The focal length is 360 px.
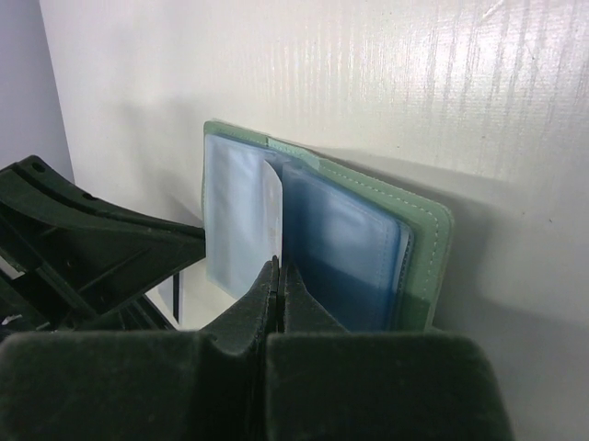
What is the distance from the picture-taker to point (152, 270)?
0.755ft

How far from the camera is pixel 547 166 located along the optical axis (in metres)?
0.088

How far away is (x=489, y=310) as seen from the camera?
107 mm

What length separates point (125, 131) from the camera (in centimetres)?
33.4

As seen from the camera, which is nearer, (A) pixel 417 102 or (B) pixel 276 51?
(A) pixel 417 102

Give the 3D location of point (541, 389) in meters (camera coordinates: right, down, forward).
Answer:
(0.068, 0.047, 0.100)

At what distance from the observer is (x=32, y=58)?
0.583m

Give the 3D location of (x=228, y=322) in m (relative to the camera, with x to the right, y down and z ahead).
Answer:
(-0.016, 0.024, 0.086)

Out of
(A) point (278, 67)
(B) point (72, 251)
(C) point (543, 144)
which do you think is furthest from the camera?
(B) point (72, 251)

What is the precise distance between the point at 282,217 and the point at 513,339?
0.090 metres

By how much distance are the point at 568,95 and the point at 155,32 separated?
0.247 metres

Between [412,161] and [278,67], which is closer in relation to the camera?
[412,161]

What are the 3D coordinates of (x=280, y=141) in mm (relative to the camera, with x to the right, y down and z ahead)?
(-8, -36, 162)

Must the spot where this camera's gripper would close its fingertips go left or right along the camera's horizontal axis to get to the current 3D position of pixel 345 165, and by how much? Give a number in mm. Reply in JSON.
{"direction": "right", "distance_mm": 25}

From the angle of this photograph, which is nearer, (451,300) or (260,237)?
(451,300)

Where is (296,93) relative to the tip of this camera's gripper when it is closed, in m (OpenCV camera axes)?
(0.006, -0.074, 0.001)

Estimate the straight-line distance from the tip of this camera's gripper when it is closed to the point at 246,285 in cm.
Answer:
5.5

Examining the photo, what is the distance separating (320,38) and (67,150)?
26.13 inches

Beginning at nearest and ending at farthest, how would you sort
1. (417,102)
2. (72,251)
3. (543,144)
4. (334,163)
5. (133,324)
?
(543,144), (417,102), (334,163), (72,251), (133,324)

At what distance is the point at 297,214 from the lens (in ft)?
0.478

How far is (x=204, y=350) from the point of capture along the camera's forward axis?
0.124 ft

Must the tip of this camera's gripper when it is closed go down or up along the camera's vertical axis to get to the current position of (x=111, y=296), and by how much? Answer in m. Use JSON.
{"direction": "down", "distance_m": 0.027}

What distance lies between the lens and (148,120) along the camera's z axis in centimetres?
28.6

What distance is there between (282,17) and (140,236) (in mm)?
147

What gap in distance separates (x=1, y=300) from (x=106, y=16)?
24.9cm

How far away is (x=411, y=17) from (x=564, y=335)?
0.322 feet

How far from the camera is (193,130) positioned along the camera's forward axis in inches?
9.00
